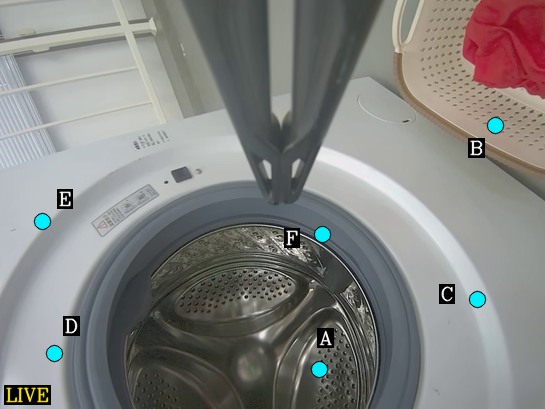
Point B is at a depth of 37 centimeters.
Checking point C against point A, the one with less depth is point C.
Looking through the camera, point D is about 24 centimeters away.
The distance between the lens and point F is 40 centimeters.
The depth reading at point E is 30 centimeters.
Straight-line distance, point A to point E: 58 centimeters.
